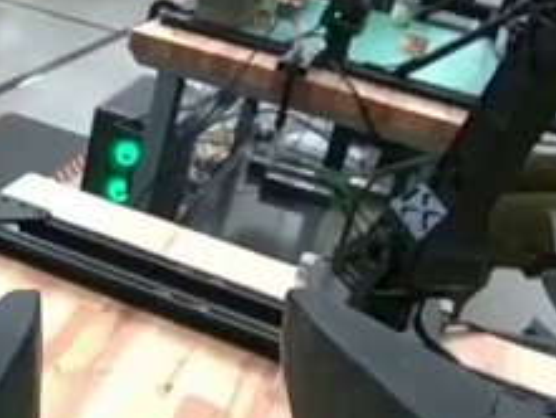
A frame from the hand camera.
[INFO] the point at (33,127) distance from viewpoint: 332 centimetres.
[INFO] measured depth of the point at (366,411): 9 centimetres.
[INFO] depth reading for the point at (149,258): 79 centimetres.
